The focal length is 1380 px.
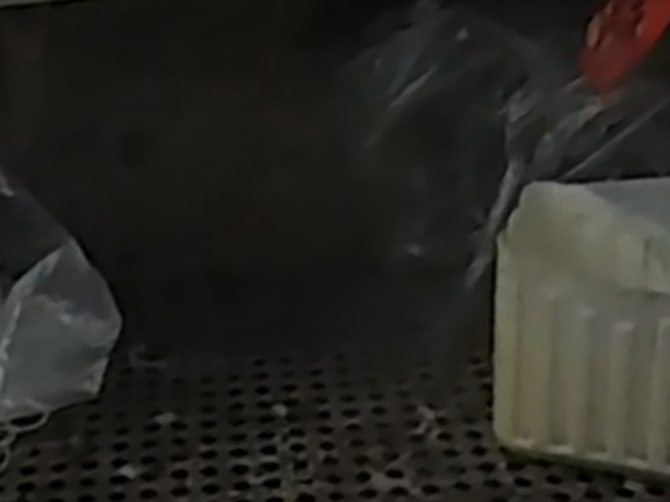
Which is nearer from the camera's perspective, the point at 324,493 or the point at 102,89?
the point at 324,493

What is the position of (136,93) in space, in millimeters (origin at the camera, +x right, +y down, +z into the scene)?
(-178, -141, 1236)

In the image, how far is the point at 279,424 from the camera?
109.6cm

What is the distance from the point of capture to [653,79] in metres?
1.031

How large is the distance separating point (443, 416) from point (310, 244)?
0.195 meters

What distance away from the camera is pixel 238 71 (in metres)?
1.199

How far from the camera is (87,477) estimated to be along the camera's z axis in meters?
1.032

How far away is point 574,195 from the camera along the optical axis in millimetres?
1028

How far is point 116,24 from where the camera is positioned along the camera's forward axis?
1222 millimetres

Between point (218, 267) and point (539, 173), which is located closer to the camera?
point (539, 173)

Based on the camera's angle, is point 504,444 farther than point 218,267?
No

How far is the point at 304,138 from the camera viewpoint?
1185 mm

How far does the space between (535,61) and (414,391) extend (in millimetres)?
285

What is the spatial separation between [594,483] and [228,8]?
1.657ft

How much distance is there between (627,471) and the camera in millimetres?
1000

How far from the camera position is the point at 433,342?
112.5cm

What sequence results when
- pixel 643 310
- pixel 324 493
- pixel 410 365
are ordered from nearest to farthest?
pixel 643 310
pixel 324 493
pixel 410 365

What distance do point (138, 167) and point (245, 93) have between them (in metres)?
0.130

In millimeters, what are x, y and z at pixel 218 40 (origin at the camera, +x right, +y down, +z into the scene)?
(-101, -183, 1199)

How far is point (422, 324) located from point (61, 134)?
381mm

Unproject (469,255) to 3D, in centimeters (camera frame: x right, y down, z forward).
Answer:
(10.5, 0.4, 107.9)

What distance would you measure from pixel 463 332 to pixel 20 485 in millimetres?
364

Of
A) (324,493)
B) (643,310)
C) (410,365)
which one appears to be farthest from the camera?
(410,365)
